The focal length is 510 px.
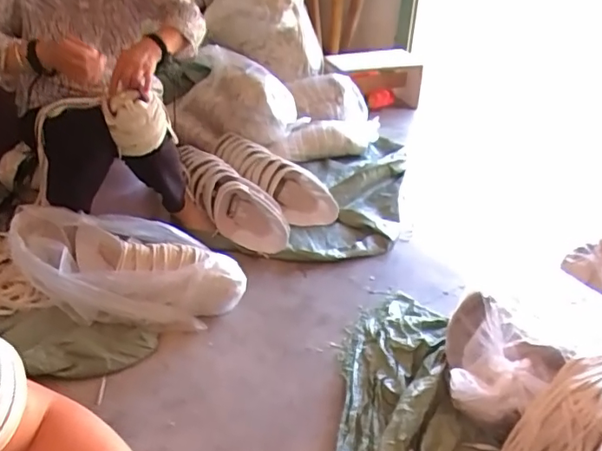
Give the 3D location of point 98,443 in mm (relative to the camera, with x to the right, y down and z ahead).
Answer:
(-134, 145, 341)

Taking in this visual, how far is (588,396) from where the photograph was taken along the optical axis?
2.679ft

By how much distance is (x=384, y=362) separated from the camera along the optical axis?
107.1 centimetres

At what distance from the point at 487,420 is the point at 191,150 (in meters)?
0.998

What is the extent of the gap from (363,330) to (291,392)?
224 mm

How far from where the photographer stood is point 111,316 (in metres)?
1.096

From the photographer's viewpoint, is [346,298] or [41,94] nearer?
[41,94]

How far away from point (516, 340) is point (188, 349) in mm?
665

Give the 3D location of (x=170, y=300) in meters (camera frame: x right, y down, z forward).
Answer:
(-0.282, 0.162, 1.111)

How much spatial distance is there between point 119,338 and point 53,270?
19.5cm

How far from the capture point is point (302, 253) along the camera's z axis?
134.4 centimetres

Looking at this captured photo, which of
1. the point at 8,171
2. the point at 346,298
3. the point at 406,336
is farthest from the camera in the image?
the point at 8,171

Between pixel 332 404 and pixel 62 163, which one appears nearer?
pixel 332 404

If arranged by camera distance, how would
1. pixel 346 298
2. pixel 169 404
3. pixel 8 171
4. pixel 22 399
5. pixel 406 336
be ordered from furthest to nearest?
pixel 8 171, pixel 346 298, pixel 406 336, pixel 169 404, pixel 22 399

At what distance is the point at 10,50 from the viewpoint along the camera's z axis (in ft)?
3.253

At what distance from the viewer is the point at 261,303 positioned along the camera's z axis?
1.223 metres

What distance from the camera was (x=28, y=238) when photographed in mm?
1089

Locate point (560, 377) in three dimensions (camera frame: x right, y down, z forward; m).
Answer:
(0.427, 0.250, 0.846)

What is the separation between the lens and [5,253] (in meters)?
1.157

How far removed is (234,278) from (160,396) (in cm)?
28.8

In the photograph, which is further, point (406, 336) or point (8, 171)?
point (8, 171)

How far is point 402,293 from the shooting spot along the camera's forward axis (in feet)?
4.125

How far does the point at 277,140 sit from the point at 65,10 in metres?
0.678
